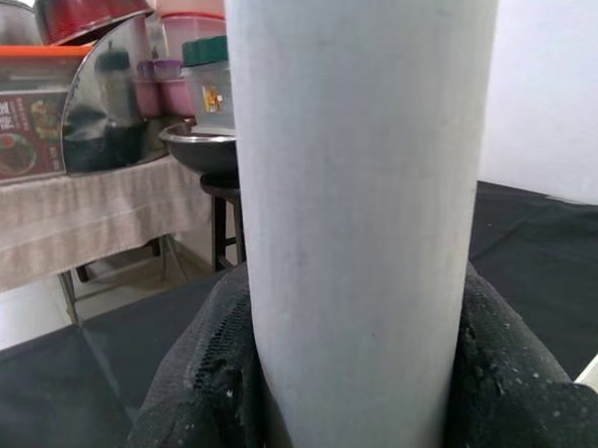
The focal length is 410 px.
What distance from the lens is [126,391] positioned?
1.014 feet

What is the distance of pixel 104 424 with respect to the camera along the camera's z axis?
0.28 metres

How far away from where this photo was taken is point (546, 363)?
5.7 centimetres

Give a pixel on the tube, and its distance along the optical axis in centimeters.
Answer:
(357, 187), 5.0 centimeters

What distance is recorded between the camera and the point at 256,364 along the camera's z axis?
6.6cm

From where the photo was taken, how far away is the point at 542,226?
533 mm

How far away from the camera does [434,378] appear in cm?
6.1

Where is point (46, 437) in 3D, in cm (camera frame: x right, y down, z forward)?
(-17.0, 14.4, 27.7)

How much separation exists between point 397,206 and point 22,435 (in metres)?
0.34

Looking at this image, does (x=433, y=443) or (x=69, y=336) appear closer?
(x=433, y=443)

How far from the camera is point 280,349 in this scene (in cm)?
6.0

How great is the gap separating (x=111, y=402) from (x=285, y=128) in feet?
1.04

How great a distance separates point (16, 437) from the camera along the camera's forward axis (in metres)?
0.28

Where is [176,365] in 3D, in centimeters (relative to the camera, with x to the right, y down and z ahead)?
(-1.9, 2.2, 6.2)

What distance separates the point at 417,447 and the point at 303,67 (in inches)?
2.31

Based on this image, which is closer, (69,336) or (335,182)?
(335,182)

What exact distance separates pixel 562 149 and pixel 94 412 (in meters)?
0.65
